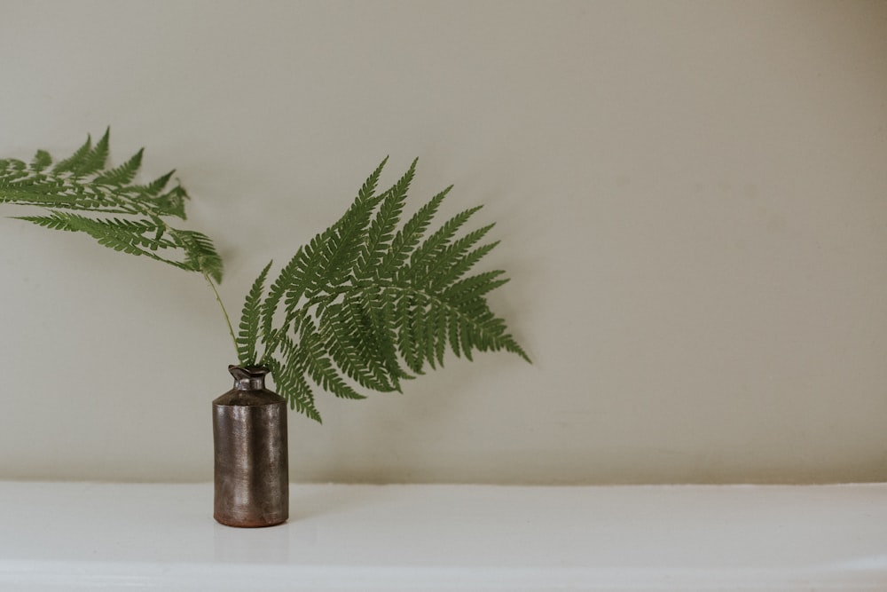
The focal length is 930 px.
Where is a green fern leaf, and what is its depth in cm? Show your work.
Position in the image: (377, 299)
Edge pixels: (244, 350), (497, 243)
Apparent size = √((497 − 244)² + (350 − 243)²) = 275 px
Real size ≈ 24.5 cm
Distance = focal length × real size / apparent size = 930 × 24.5 / 275 = 82.9 cm
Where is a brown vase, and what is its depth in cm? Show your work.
Position in the image: (250, 453)
Edge pixels: (248, 367), (252, 525)
Apparent size = √((252 − 248)² + (525 − 367)²) = 158 px
Real size ≈ 13.4 cm
Distance = focal length × real size / apparent size = 930 × 13.4 / 158 = 78.9 cm
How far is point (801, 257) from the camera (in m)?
0.918
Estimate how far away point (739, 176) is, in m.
0.918
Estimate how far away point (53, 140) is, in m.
0.934
